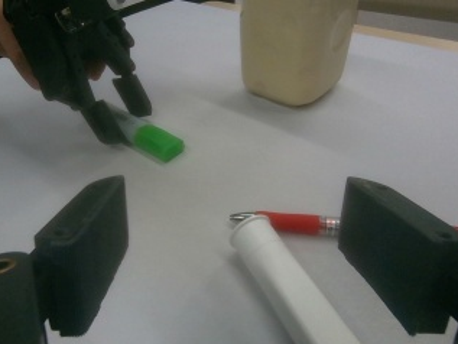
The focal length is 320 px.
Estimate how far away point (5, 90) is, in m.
0.387
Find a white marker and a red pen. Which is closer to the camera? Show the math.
White marker: at (286, 285), depth ~ 15.2 cm
Red pen: at (304, 221), depth ~ 19.1 cm
Compare the depths: 15.2 < 19.1
Closer: white marker
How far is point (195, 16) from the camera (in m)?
0.548
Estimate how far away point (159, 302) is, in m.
0.170
